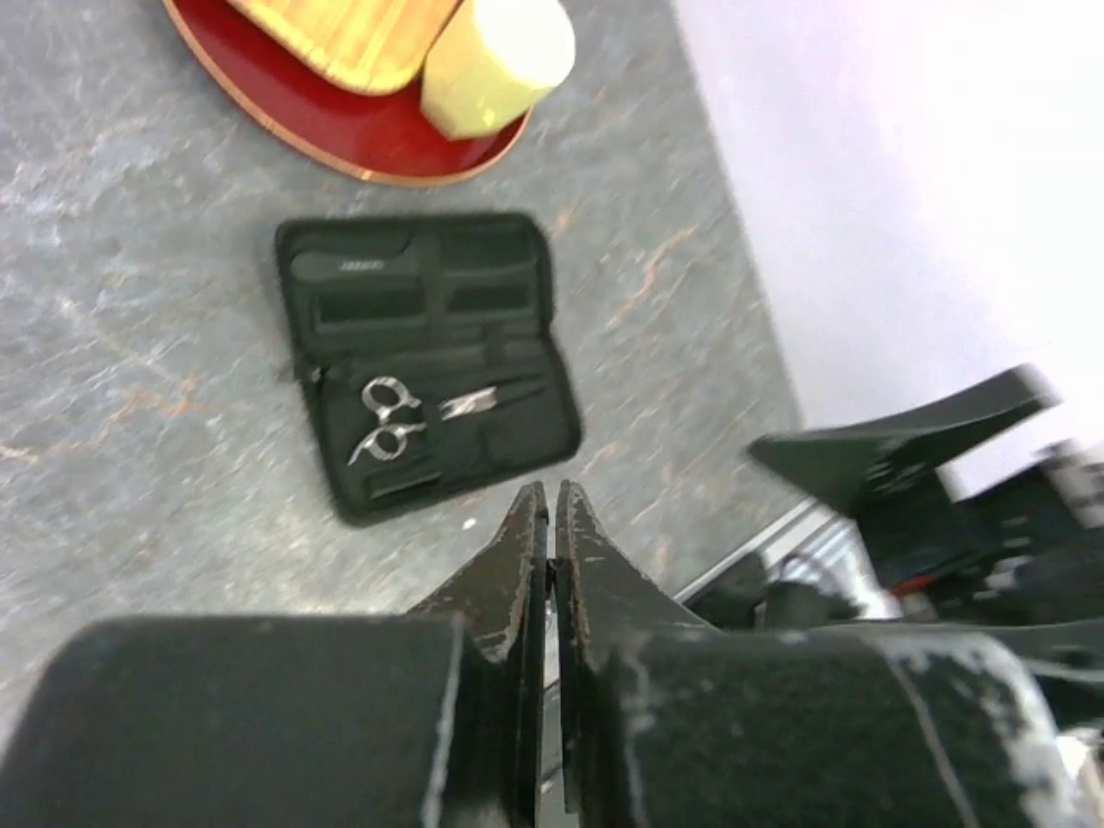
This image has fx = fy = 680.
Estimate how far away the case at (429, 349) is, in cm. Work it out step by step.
True size ≈ 21.0 cm
Endpoints: (405, 218), (457, 494)
Size in the image = √((457 - 405)² + (494 - 218)²) = 281 px
Depth = focal length × true size / size in the image = 680 × 21.0 / 281 = 50.8 cm
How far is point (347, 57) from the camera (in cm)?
48.8
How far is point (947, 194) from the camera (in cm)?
66.0
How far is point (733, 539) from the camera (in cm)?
70.8
